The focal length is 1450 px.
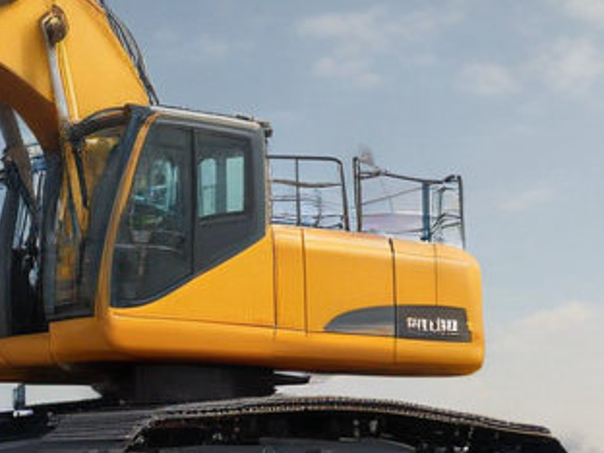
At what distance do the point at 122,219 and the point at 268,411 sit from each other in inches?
81.3

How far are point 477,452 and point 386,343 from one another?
220 centimetres

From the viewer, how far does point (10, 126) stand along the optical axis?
1241 cm

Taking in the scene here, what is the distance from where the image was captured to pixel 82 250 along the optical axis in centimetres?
1148

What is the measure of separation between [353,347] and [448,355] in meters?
1.35

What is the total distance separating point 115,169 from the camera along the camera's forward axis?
11.5 m

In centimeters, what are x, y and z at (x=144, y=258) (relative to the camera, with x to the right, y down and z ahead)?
(-126, 26, 1155)

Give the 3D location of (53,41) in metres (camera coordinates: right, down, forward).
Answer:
(-2.10, -1.57, 12.12)

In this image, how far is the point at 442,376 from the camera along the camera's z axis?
14.3 meters

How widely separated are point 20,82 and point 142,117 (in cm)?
110

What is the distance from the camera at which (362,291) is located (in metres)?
13.2

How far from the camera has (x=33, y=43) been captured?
12005mm

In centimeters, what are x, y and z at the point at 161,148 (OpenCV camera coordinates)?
(-115, -64, 1182)

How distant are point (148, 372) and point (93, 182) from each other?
169cm

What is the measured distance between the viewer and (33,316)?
12.2 meters

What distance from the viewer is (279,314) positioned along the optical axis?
1238cm

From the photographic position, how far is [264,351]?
40.3ft

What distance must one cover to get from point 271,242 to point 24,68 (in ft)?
8.38
